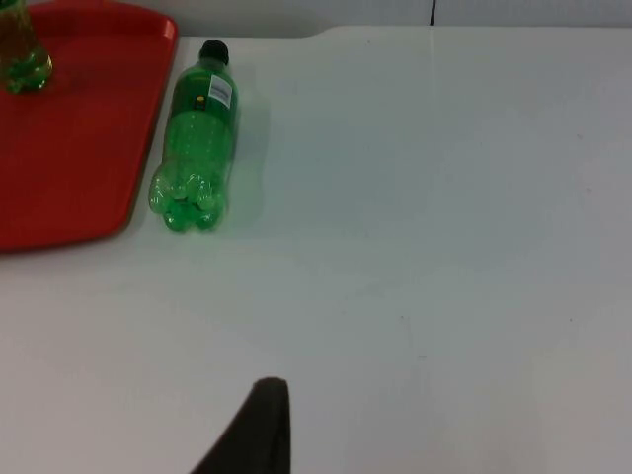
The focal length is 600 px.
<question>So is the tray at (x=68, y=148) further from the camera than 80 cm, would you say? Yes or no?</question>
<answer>no</answer>
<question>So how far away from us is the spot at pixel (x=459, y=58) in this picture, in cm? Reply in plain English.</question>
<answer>The camera sees the spot at pixel (x=459, y=58) at a depth of 66.5 cm.</answer>
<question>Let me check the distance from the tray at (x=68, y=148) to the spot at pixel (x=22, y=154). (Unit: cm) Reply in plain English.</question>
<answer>distance from the tray at (x=68, y=148) to the spot at pixel (x=22, y=154) is roughly 4.4 cm</answer>
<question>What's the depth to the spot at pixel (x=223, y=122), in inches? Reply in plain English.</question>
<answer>From the viewpoint of this photo, the spot at pixel (x=223, y=122) is 21.2 in away.</answer>
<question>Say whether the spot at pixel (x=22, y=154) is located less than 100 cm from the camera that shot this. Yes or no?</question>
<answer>yes</answer>
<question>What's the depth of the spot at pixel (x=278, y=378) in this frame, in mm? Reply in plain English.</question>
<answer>Relative to the camera, the spot at pixel (x=278, y=378) sits at a depth of 408 mm.</answer>
